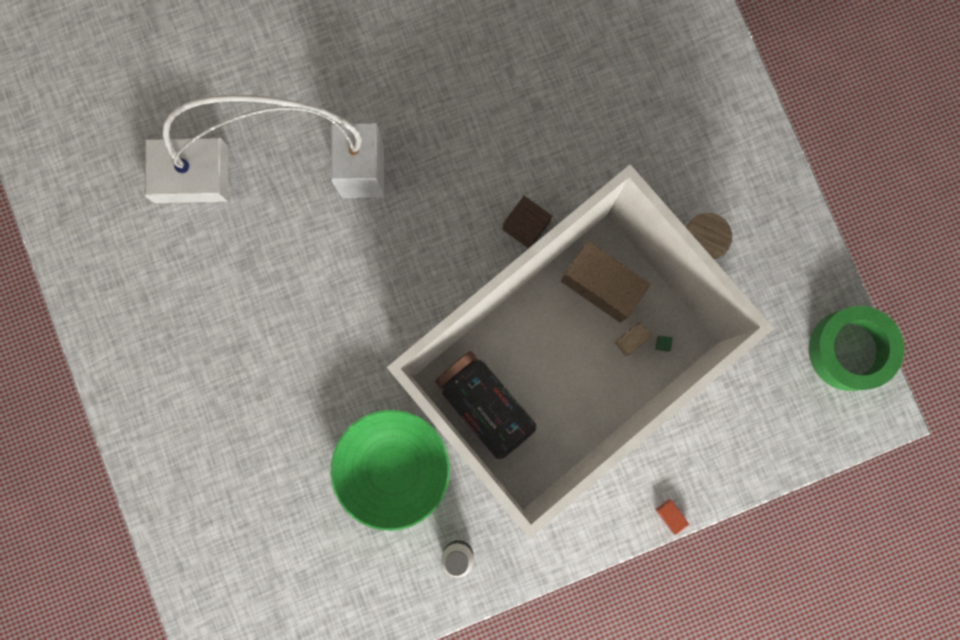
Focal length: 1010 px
Input: I'd like the distance from the camera to pixel (332,410). Answer in m. No need to be exact.
Output: roughly 1.4 m
Input: distance camera pixel (336,128)
Answer in m. No need to be exact.
Output: roughly 1.3 m
Input: How far away from the viewer does the block at pixel (672,516) sit? Answer in m. No need to be exact.
Output: roughly 1.4 m
Input: Quick one: depth of the jar at pixel (486,405)? Answer in m. No need to be exact.
Output: roughly 1.3 m
Input: Compute the depth of pixel (528,467) in camera coordinates. Answer in m. No need to be exact.
Output: roughly 1.4 m
